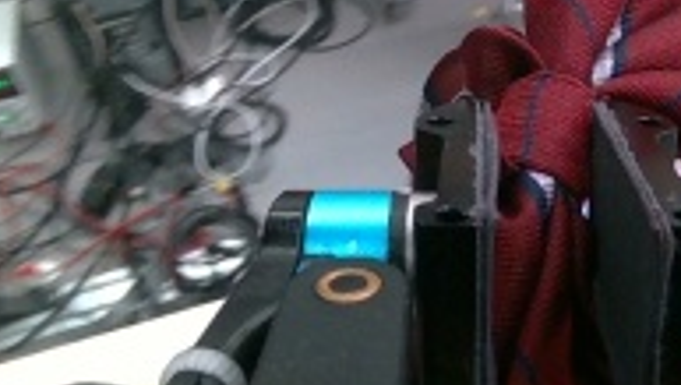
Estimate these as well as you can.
Compared to the spot at x=149, y=312, how much farther from the lens is the spot at x=1, y=83? Round it. Tell me briefly.
Answer: Something like 0.2 metres.
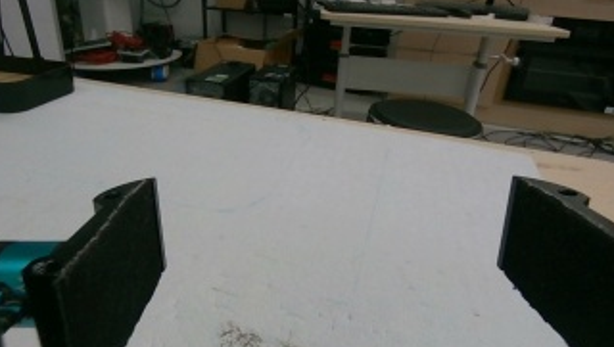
Compared to the spot at x=248, y=92, how much farther from the lens is the spot at x=611, y=62? Round it. Tell me briefly.
Answer: Something like 0.4 metres.
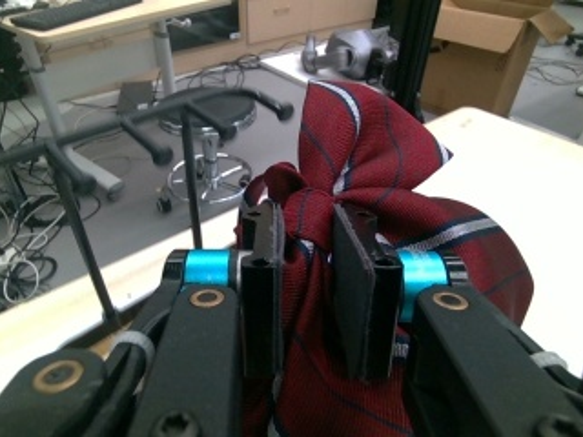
Compared to the spot at x=452, y=77, how much farther from the lens is the spot at x=265, y=40? Round it. Tell me briefly.
Answer: Something like 0.9 metres.
